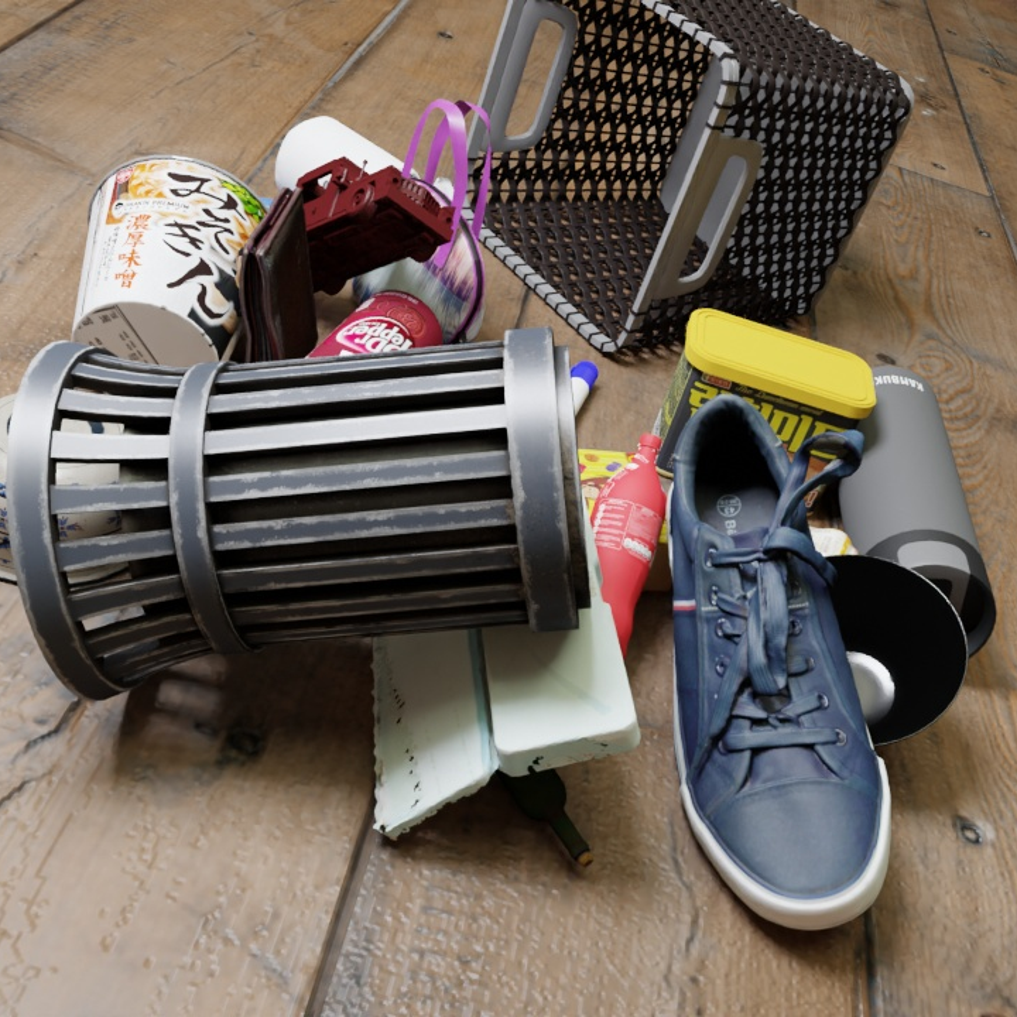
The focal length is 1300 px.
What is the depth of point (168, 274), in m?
0.748
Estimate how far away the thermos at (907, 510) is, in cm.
87.9
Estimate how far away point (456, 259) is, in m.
0.885
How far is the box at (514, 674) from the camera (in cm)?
65.2
